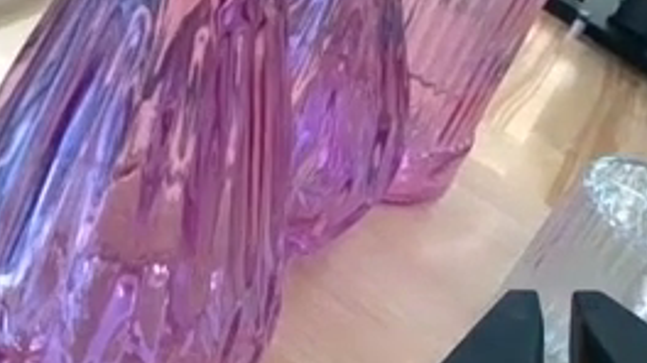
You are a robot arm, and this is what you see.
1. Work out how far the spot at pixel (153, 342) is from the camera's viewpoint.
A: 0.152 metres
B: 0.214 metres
A
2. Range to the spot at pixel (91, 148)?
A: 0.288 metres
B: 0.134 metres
B
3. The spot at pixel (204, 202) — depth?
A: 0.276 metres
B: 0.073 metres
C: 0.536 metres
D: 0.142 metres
D
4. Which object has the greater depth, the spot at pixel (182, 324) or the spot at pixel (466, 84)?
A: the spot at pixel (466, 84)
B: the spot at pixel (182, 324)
A
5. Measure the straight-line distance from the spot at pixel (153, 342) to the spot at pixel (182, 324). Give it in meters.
0.006 metres
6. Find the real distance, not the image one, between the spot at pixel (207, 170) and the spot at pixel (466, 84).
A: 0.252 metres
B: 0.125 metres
B
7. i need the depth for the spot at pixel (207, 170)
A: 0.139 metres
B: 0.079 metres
A
